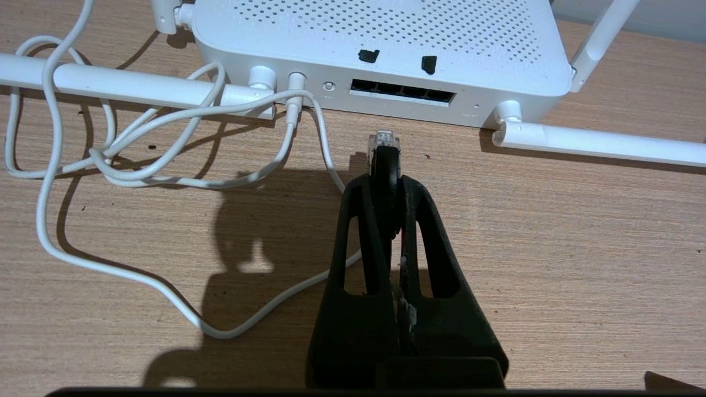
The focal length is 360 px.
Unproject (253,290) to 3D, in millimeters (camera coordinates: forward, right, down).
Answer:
(155, -43, 38)

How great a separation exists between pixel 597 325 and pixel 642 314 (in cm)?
2.9

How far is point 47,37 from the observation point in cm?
18.0

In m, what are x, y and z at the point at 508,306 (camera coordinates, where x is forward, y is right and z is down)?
(0.174, 0.076, 0.051)

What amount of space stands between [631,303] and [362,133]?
0.169 metres

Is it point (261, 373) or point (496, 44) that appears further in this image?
point (496, 44)

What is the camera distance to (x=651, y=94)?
0.255m

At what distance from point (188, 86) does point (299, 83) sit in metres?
0.050

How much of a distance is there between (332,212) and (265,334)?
2.47 inches

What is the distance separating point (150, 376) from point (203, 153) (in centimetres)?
10.0

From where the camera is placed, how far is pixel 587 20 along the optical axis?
10.38 inches

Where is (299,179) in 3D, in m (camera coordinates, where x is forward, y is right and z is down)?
(0.180, -0.027, -0.011)

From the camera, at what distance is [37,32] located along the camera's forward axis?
0.188 metres

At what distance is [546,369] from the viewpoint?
16.6 centimetres

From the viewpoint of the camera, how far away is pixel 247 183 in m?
0.174

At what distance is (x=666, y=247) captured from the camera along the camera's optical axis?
0.664ft

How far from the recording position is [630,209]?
0.208m

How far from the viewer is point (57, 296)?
0.144 metres

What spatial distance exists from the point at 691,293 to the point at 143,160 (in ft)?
0.968

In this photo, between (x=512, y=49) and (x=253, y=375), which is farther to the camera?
(x=512, y=49)
